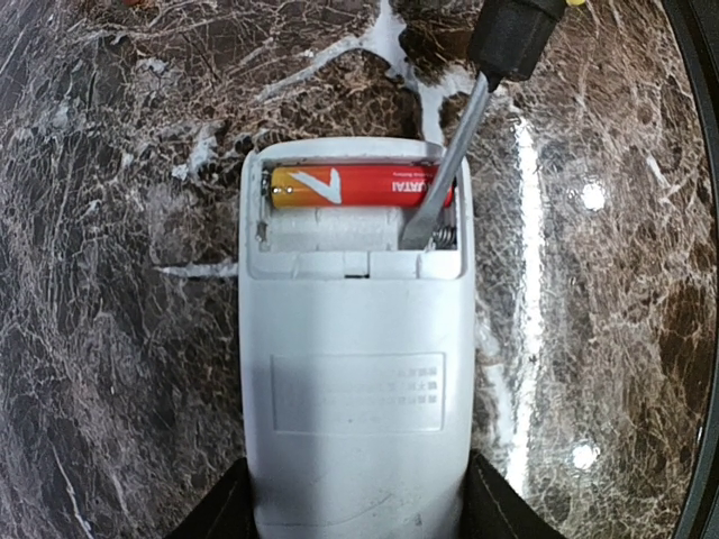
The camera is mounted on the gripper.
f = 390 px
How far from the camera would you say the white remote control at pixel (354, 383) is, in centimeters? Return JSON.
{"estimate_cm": 8.0}
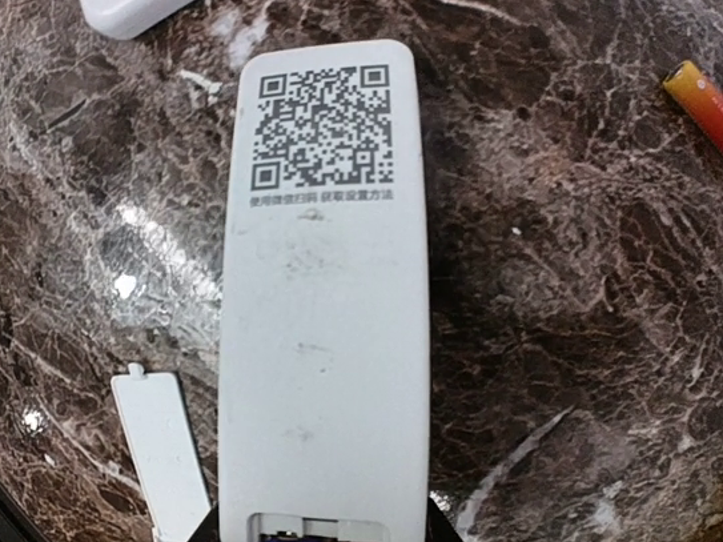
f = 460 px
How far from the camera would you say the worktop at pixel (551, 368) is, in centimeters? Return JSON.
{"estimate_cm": 10.4}
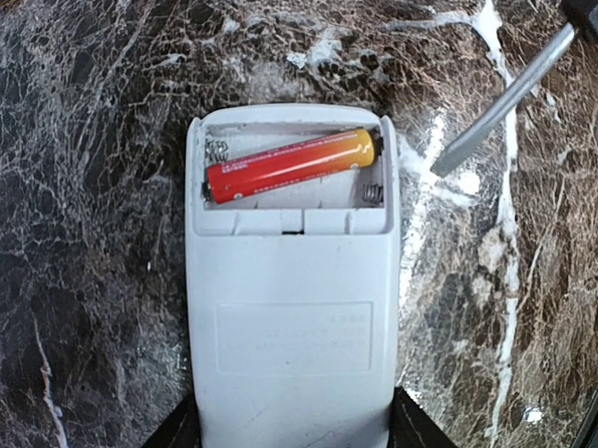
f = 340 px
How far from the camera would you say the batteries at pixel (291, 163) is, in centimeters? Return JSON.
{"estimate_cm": 8.5}
